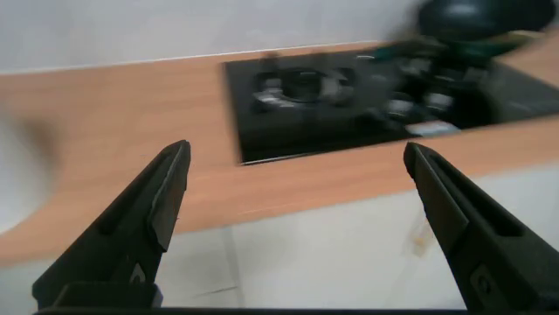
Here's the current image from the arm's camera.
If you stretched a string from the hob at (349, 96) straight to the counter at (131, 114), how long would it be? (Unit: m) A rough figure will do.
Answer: Roughly 0.42 m.
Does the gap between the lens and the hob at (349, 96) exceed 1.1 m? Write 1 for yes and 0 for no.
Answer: 0
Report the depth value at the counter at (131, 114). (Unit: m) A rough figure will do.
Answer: Roughly 0.52 m.
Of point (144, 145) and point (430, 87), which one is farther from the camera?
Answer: Point (430, 87).
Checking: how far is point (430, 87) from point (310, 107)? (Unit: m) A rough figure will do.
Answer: Roughly 0.28 m.
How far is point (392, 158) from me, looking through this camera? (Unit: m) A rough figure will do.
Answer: Roughly 0.45 m.
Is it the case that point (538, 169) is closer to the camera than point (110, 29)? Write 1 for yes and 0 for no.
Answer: 1
